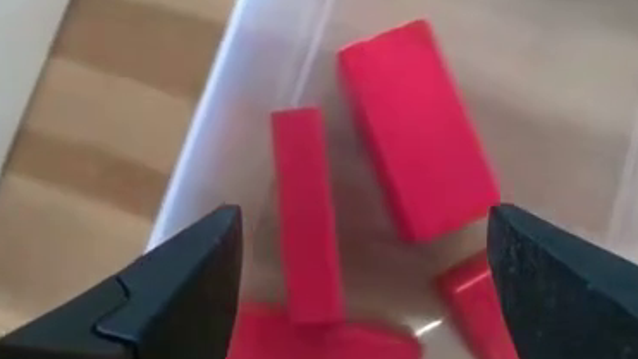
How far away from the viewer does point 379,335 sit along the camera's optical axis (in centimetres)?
17.1

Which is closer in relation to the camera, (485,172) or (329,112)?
(485,172)

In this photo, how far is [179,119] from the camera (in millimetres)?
198

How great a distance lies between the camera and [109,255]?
0.643 ft

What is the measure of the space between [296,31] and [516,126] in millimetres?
86

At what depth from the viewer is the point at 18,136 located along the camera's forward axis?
0.646 feet

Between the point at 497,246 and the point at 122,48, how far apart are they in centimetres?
15.3

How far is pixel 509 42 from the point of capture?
0.199 meters

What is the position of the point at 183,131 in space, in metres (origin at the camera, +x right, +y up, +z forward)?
(-0.048, 0.017, 0.198)

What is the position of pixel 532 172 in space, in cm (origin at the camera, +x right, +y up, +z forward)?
(7.5, 0.3, 19.7)

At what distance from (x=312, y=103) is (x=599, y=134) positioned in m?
0.103

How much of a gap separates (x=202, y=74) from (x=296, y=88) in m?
0.035

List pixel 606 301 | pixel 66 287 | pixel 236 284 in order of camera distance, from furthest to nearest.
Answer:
pixel 66 287 → pixel 236 284 → pixel 606 301

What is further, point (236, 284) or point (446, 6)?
point (446, 6)

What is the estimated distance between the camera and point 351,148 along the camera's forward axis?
19.7 cm

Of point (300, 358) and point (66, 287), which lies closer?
point (300, 358)

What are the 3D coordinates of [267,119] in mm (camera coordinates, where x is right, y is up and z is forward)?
(-18, 22, 197)

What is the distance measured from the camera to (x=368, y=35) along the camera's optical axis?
0.198 meters

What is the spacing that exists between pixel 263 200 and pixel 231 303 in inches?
3.96

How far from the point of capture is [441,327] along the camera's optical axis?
19.7cm

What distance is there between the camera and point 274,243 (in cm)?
19.7

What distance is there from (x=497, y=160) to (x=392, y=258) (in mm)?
51

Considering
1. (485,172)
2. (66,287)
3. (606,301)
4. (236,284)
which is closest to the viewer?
(606,301)
